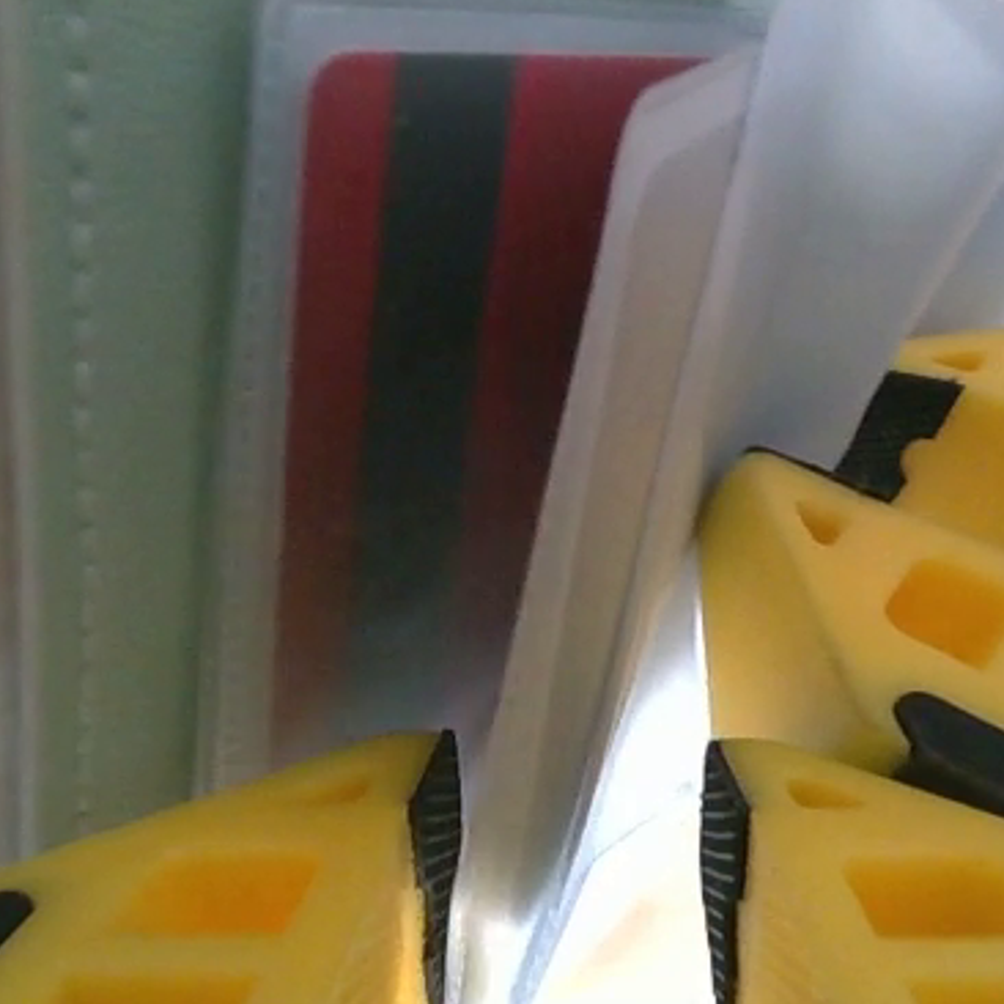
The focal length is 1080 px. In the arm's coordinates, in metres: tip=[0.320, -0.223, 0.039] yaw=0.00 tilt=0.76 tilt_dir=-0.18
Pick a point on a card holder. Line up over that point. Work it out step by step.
Card holder: pixel (124, 272)
Spot straight below the gripper: (446, 662)
Error right in the image ≈ -0.021 m
Error up in the image ≈ 0.048 m
Image right, in the arm's axes = (cos(yaw), sin(yaw)) = (cos(0.00), sin(0.00)) = (1.000, 0.000)
Image up, in the arm's axes = (-sin(yaw), cos(yaw)) = (0.000, 1.000)
Move = error right × image right + error up × image up = -0.021 × (1.000, 0.000) + 0.048 × (0.000, 1.000) = (-0.021, 0.048) m
Target = tip + move = (0.320, -0.223) + (-0.021, 0.048) = (0.299, -0.175) m
Length of the move = √((-0.021)² + 0.048²) = 0.052 m
Lined up to begin with (within 0.02 m)? 0.052 ≥ 0.02, so no
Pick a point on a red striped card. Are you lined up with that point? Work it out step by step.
Red striped card: pixel (429, 412)
Spot straight below the gripper: (446, 662)
Error right in the image ≈ 0.000 m
Error up in the image ≈ 0.029 m
Image right, in the arm's axes = (cos(yaw), sin(yaw)) = (cos(0.00), sin(0.00)) = (1.000, 0.000)
Image up, in the arm's axes = (-sin(yaw), cos(yaw)) = (0.000, 1.000)
Move = error right × image right + error up × image up = 0.000 × (1.000, 0.000) + 0.029 × (0.000, 1.000) = (0.000, 0.029) m
Target = tip + move = (0.320, -0.223) + (0.000, 0.029) = (0.320, -0.194) m
Length of the move = √(0.000² + 0.029²) = 0.029 m
Lined up (within 0.02 m)? 0.029 ≥ 0.02, so no
